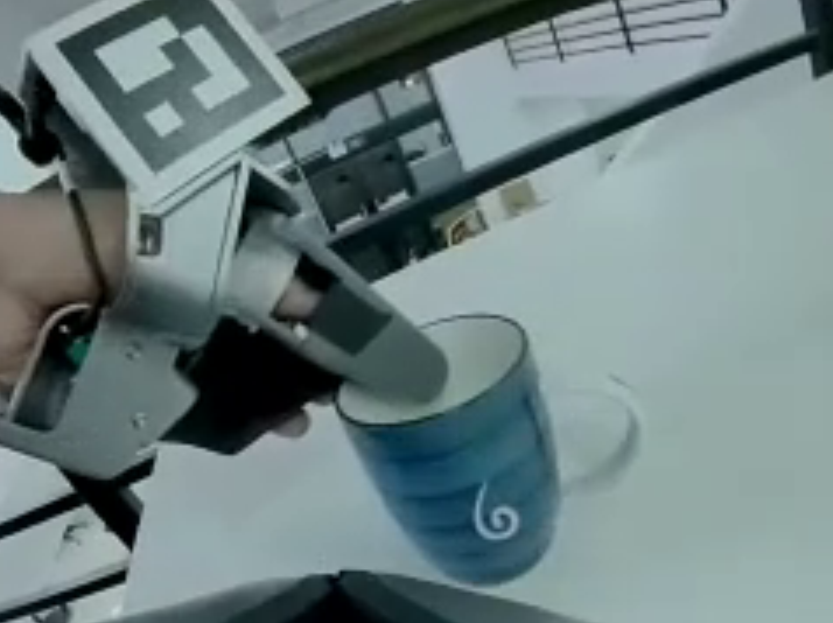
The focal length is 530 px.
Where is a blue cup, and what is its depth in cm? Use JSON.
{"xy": [470, 467], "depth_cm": 17.7}
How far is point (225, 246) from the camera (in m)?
0.147
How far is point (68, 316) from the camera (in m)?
0.153
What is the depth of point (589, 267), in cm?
40.3
